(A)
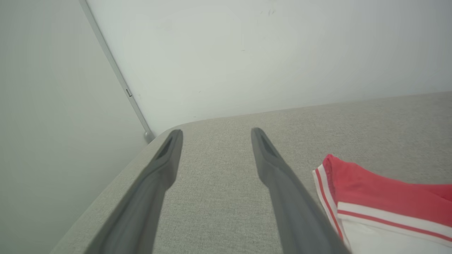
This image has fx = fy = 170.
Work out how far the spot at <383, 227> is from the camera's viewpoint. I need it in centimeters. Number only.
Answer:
16.8
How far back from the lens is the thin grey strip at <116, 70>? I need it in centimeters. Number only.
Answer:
75.3
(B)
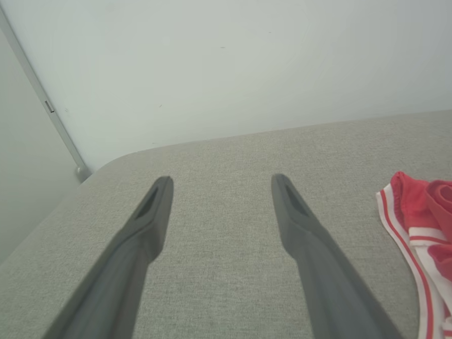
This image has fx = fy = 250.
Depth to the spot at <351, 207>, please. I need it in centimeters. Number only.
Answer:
26.8
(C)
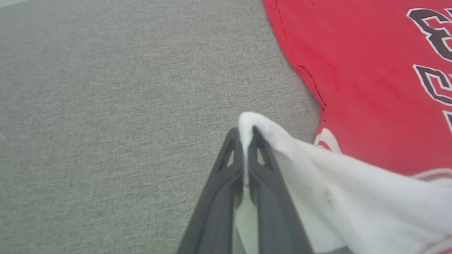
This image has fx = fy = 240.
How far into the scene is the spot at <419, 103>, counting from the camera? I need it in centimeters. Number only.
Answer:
16.7
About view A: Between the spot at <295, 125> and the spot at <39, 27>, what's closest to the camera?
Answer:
spot at <295, 125>
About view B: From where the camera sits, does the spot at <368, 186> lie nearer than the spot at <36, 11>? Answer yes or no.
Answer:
yes
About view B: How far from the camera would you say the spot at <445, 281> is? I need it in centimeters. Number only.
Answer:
17.4
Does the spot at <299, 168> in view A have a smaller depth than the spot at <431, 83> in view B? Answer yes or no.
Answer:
yes
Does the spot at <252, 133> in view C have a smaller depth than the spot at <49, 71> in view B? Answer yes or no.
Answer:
yes
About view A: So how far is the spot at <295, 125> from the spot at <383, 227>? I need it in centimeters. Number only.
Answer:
23.1
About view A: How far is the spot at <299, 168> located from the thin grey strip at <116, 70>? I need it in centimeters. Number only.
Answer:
82.6
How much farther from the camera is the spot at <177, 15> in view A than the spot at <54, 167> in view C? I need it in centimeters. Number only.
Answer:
42.5
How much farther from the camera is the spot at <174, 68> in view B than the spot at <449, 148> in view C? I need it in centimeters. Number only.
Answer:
50.9
